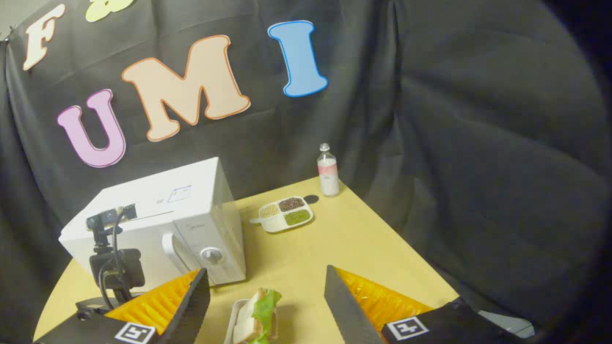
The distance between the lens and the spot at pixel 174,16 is 51.4 cm.
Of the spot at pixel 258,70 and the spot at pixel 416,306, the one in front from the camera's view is the spot at pixel 416,306.
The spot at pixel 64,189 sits 59.3 cm from the camera.
